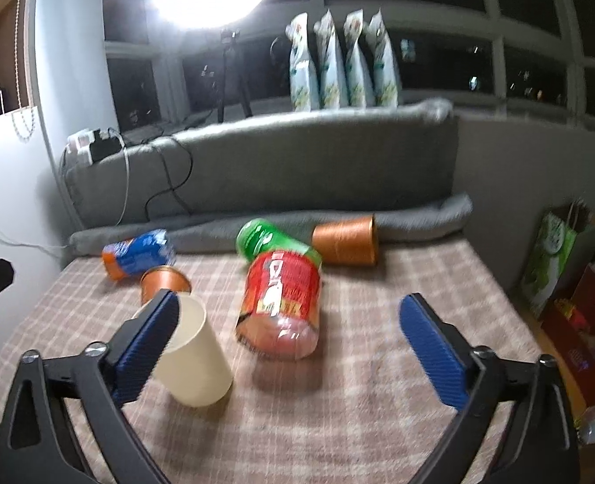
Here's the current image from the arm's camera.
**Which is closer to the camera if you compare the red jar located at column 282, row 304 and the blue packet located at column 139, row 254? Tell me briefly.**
The red jar is closer.

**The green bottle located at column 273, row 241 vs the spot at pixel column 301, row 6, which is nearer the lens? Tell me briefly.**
Closer: the green bottle located at column 273, row 241

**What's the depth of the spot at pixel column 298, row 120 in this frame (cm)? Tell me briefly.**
I'd estimate 39.3 cm.

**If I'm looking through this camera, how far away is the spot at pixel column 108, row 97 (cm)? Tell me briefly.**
The camera is 61.7 cm from the spot at pixel column 108, row 97.

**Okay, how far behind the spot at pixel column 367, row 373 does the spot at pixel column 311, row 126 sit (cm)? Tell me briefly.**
15.3 cm more distance.

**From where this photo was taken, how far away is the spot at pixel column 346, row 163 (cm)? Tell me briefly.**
Roughly 41.7 cm from the viewpoint.

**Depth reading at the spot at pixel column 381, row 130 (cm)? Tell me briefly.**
I'd say 38.3 cm.

